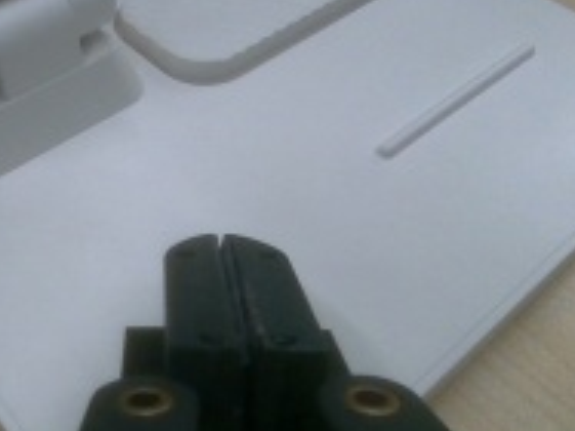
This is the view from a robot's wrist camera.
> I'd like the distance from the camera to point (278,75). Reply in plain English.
I'd estimate 159 mm.
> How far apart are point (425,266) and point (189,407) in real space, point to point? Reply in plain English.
Looks like 73 mm.
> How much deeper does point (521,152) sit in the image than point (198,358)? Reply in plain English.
The gap is 79 mm.
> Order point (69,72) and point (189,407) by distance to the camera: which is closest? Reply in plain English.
Point (189,407), it seems.
